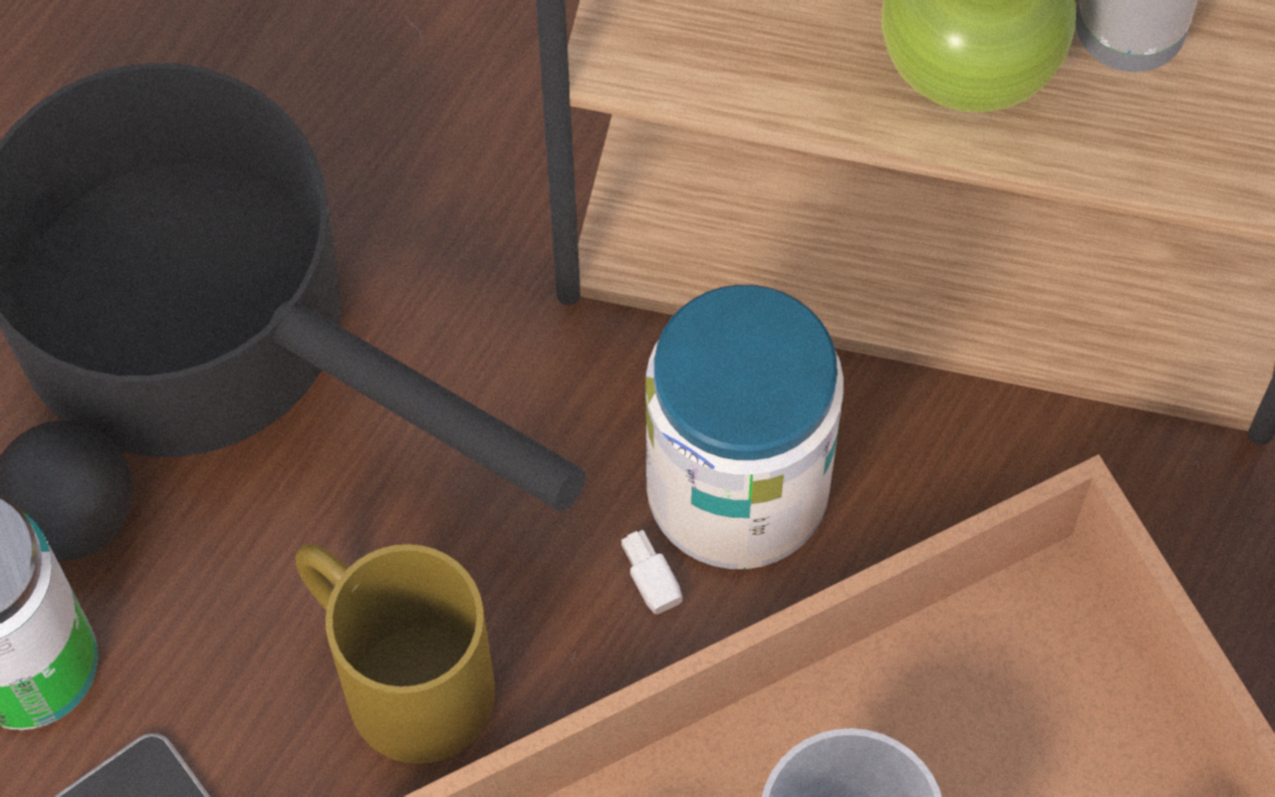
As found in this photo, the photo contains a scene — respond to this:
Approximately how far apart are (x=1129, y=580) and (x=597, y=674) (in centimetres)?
25.4

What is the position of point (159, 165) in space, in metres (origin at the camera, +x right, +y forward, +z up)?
(-0.244, 1.519, 0.119)

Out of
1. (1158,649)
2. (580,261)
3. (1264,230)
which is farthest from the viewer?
(580,261)

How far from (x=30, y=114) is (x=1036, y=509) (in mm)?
515

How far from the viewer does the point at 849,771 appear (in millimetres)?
1343

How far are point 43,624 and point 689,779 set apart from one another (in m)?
0.31

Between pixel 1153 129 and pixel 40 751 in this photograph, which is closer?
pixel 1153 129

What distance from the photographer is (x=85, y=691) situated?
1.40 m

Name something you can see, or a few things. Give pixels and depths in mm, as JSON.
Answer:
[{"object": "ball", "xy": [69, 485], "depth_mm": 1382}, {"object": "pot", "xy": [193, 266], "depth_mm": 1495}]

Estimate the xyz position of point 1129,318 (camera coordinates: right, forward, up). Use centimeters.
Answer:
(24.3, 147.1, 4.0)

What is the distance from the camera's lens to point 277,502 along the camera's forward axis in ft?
4.75

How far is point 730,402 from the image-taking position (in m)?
1.31

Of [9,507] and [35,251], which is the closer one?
[9,507]

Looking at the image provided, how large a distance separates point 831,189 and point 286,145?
275 mm

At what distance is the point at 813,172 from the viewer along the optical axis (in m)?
1.50

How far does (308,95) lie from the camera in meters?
1.54

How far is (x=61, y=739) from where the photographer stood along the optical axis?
4.588 feet

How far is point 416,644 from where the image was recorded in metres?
1.41
